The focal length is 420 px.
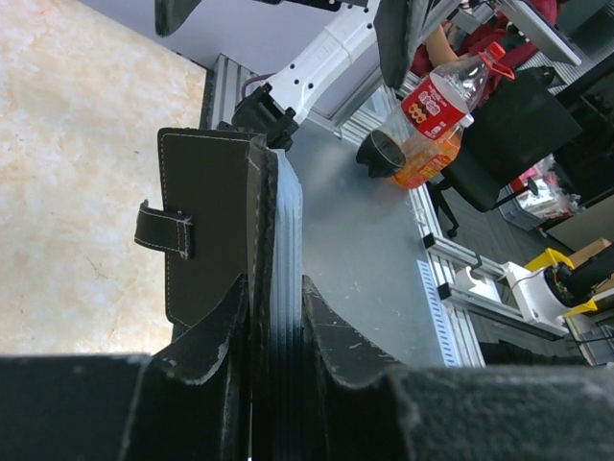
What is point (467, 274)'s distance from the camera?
3.032 feet

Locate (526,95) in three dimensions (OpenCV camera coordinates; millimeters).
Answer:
(1350, -834, 2660)

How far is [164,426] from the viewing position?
0.137ft

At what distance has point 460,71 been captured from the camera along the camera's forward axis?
0.792 m

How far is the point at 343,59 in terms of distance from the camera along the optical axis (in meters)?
0.545

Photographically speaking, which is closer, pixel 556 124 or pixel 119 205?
pixel 119 205

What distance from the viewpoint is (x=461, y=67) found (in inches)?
31.11

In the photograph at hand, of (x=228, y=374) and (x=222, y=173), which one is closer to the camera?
(x=228, y=374)

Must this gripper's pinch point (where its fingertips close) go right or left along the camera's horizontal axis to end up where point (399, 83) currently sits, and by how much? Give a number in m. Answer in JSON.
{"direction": "right", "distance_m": 0.044}

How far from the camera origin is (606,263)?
89.8cm

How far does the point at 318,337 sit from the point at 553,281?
1.041 m

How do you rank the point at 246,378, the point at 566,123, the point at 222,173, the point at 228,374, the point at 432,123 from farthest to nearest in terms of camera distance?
the point at 566,123 → the point at 432,123 → the point at 222,173 → the point at 246,378 → the point at 228,374

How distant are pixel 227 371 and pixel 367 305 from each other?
63.3 cm

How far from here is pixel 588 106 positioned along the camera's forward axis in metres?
4.283

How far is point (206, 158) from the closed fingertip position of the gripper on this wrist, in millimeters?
73

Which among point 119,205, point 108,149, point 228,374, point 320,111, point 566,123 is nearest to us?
point 228,374

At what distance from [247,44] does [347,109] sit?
258mm

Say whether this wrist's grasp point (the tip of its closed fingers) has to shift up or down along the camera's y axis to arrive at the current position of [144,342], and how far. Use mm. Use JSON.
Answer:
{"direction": "down", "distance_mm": 100}

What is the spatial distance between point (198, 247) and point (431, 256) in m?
0.775

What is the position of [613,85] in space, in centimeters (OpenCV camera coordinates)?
(290.7, -137.6, 415.2)

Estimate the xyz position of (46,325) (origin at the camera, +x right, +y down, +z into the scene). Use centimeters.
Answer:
(-25.1, 9.1, 37.8)

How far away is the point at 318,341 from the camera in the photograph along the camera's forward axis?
0.089m

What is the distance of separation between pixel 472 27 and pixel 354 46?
0.616 meters

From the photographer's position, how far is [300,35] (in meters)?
0.819

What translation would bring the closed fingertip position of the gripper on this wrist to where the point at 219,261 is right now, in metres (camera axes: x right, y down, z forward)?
(-0.029, -0.005, 0.043)

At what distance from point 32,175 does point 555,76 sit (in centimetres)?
514.0
